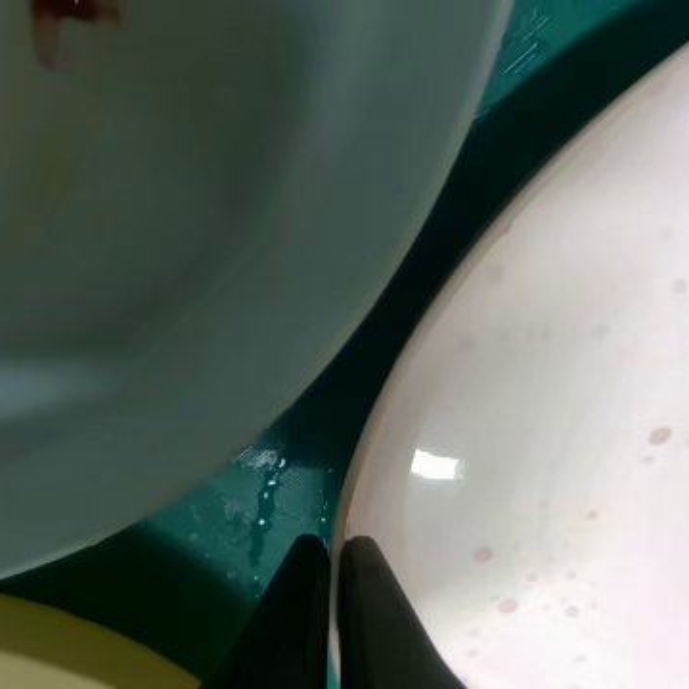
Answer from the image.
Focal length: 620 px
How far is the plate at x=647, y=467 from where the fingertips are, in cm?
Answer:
6.1cm in a straight line.
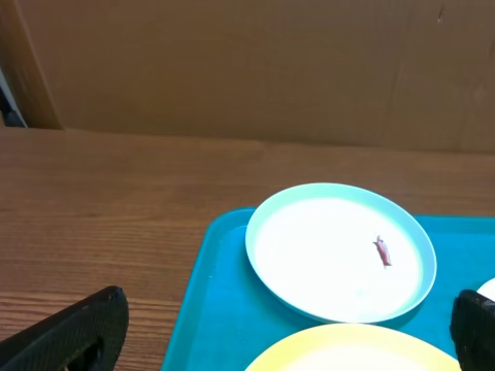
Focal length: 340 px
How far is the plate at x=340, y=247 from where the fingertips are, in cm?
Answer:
26.5cm in a straight line.
